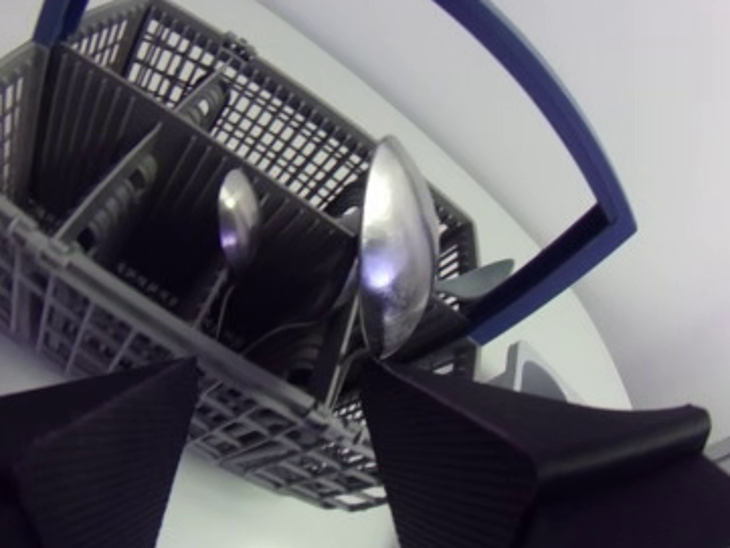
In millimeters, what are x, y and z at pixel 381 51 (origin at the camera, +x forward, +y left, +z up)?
(519, -28, 271)

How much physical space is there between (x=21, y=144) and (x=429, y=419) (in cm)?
19.3

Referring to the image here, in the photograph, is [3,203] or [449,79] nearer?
[3,203]

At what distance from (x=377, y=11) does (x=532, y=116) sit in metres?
0.23

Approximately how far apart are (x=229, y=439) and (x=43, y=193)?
5.78 inches

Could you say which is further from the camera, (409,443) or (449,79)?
(449,79)

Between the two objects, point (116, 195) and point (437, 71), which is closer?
point (116, 195)

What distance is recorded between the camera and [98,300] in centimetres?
11.1

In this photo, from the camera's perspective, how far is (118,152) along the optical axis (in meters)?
0.16

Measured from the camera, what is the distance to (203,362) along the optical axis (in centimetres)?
12.7

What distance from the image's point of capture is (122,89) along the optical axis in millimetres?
147

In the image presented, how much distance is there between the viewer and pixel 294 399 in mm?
132

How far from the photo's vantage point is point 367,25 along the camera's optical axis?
1.637 ft

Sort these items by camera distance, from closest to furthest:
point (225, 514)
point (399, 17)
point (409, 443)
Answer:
point (409, 443) < point (225, 514) < point (399, 17)

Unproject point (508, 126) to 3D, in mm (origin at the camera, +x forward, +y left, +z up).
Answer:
(545, -188, 182)

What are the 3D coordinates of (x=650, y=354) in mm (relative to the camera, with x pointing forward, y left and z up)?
(726, -534, -153)

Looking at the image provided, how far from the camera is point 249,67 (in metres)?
0.21

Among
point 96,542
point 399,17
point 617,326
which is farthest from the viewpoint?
point 617,326

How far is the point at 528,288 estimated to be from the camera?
0.18m

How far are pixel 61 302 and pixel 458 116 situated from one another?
1.729 feet

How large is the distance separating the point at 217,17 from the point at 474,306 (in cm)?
40.8

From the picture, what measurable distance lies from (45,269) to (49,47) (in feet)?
0.30

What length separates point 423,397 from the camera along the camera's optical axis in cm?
9.0
